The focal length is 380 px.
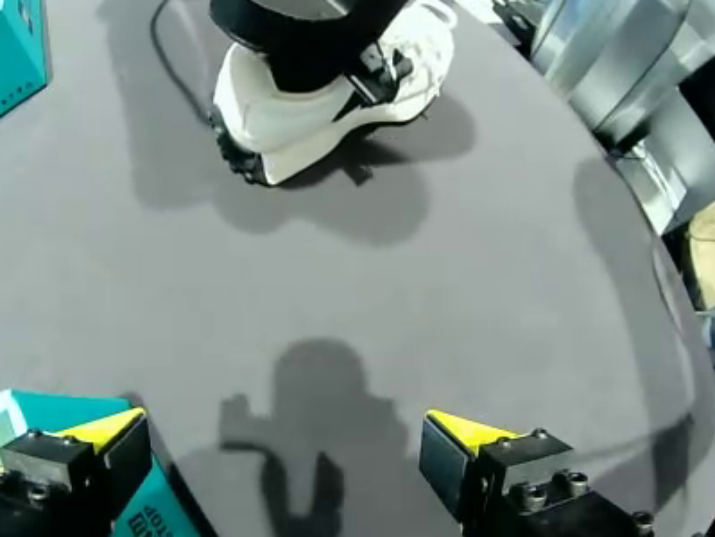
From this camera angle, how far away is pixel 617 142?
2.394ft

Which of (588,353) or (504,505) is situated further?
(588,353)

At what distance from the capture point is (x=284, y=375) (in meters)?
0.27

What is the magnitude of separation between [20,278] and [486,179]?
46.5 centimetres

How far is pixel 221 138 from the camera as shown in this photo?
29.4cm

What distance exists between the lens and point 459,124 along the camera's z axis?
0.38 meters

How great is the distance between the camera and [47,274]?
0.26m

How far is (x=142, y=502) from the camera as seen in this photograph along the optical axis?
167mm

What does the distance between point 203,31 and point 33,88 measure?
0.772 ft

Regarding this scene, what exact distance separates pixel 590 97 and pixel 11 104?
1.02 metres

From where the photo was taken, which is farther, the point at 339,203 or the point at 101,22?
the point at 101,22

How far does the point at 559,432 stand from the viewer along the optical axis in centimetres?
29.3

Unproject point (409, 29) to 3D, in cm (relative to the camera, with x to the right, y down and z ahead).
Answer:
(5.9, -23.3, 31.7)

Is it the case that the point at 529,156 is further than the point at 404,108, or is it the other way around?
the point at 529,156

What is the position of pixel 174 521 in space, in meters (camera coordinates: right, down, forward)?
(-0.116, 0.170, 0.190)

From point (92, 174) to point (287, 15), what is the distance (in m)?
0.27

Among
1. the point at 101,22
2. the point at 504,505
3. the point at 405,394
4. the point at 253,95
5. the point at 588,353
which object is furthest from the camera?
the point at 101,22

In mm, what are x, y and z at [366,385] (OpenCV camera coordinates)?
(8, 89, 279)

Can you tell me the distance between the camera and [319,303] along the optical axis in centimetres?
29.4

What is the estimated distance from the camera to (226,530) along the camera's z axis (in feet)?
0.73

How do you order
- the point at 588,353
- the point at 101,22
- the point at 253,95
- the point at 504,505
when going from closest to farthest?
the point at 504,505, the point at 253,95, the point at 588,353, the point at 101,22

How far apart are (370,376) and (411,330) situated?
0.164ft

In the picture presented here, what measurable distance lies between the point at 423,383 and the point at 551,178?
27.5 cm
